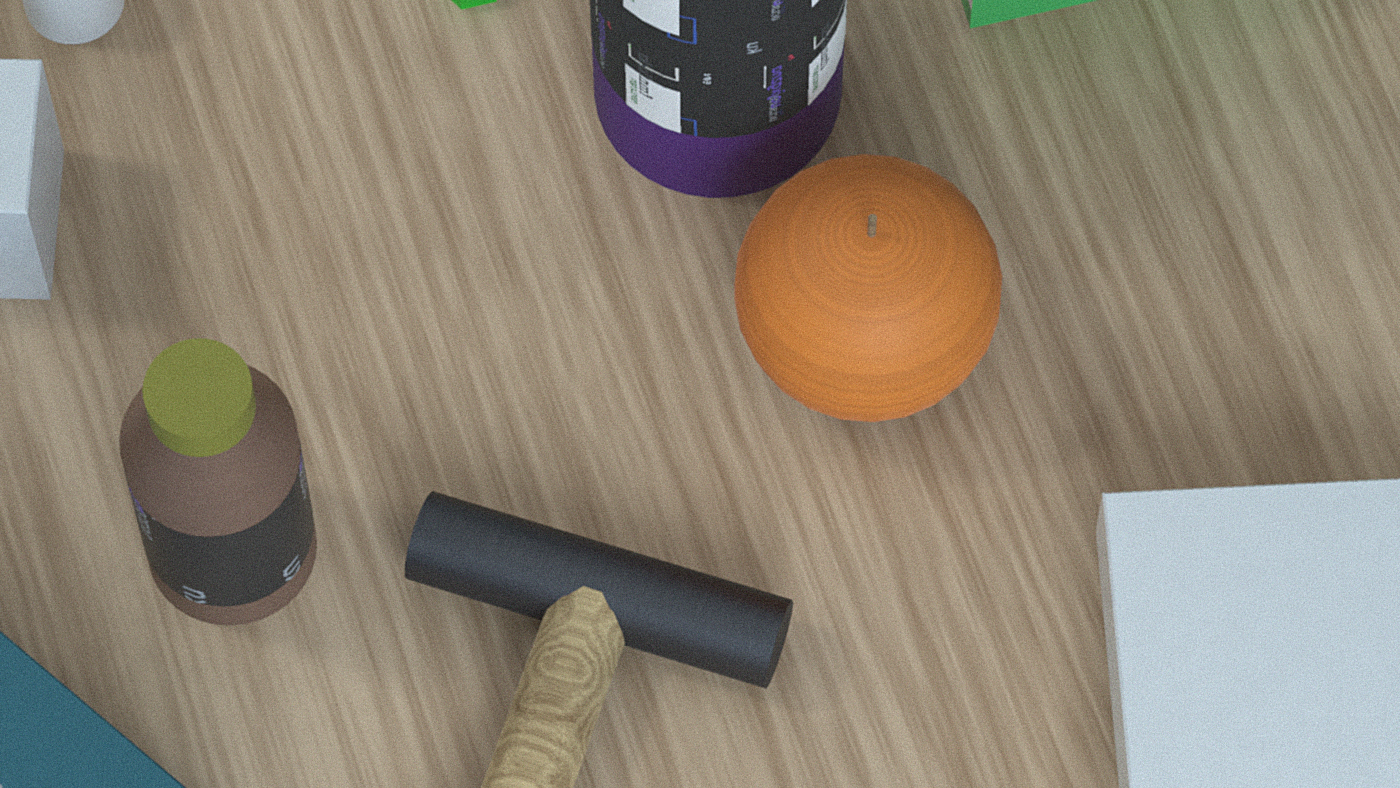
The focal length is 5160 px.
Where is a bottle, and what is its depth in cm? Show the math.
Location: (218, 485)
Endpoints: (132, 501), (303, 461)
Size in the image = sqrt((303 - 132)^2 + (501 - 461)^2) = 176 px
Physical size: about 4.9 cm
Distance from the camera = focal length * physical size / size in the image = 5160 * 4.9 / 176 = 143.7 cm
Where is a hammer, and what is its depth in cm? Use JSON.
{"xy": [585, 623], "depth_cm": 148.0}
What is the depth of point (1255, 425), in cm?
153.2
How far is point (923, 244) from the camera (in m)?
1.48
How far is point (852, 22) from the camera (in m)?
1.59
